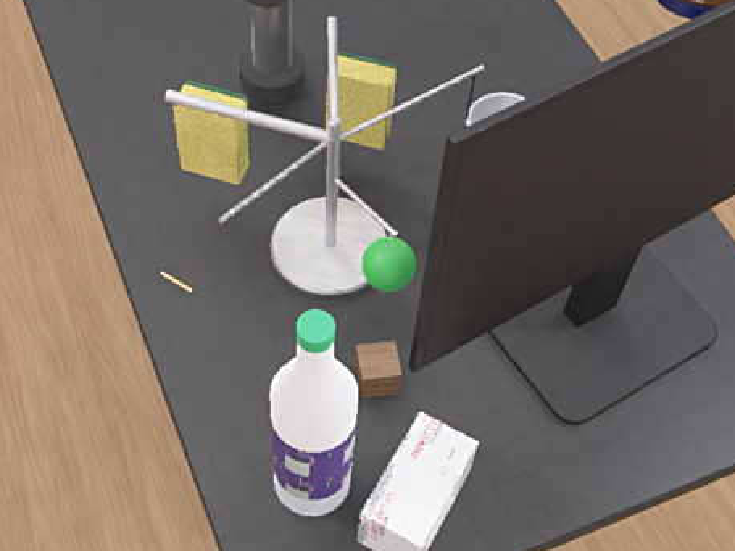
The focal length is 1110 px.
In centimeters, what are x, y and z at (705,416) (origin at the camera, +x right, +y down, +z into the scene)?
(35.3, 14.7, 117.9)

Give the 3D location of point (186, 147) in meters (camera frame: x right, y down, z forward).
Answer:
(-0.195, -0.138, 1.184)

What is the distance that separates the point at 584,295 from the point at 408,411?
221 millimetres

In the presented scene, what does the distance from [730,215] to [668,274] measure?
1.299 meters

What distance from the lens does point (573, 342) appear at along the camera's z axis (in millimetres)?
1208

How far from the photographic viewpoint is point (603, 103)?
2.710 ft

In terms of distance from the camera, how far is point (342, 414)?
942 millimetres

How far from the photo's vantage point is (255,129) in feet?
4.474

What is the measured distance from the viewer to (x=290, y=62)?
137.3 cm

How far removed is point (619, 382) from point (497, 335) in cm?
13.7

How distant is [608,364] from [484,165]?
0.472 meters

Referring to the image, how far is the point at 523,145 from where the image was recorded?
0.804 meters

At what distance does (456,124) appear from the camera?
138.4 centimetres

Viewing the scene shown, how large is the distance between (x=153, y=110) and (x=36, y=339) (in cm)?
98.5

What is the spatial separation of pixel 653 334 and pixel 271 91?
54.0cm

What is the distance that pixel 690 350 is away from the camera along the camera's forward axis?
1211 mm

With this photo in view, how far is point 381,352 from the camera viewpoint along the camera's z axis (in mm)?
1154

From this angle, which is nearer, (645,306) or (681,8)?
(681,8)

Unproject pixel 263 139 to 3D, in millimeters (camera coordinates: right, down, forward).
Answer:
(-128, -167, 1356)
